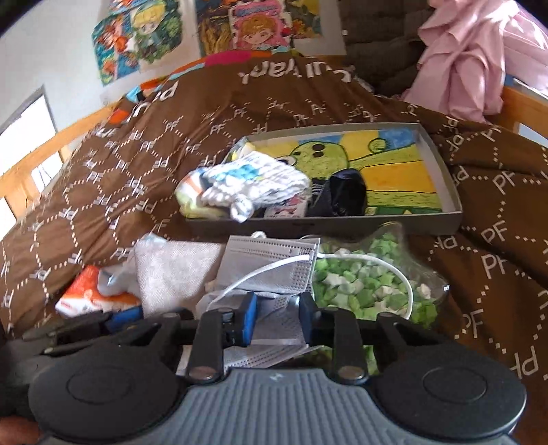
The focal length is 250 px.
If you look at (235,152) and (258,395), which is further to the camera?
(235,152)

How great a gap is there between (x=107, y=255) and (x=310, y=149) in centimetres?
39.5

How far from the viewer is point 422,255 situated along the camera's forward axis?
242 mm

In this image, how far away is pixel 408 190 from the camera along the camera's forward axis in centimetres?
31.2

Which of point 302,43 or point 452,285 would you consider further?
point 302,43

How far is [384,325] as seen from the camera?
0.08m

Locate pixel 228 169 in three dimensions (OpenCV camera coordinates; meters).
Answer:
(-0.070, -0.100, 0.356)

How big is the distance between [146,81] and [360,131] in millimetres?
964

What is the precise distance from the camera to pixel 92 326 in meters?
0.15

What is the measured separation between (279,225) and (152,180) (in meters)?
0.32

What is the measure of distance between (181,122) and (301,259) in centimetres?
54.2

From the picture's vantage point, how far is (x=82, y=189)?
0.40 metres

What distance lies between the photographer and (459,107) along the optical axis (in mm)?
300

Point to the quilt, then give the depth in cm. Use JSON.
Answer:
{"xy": [144, 164], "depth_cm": 48.5}

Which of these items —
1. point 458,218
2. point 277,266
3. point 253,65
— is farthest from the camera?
point 253,65

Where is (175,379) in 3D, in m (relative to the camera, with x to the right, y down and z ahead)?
(-0.024, 0.034, 0.050)

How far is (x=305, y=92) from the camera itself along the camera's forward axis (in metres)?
0.51

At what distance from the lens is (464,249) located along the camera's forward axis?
0.711 feet
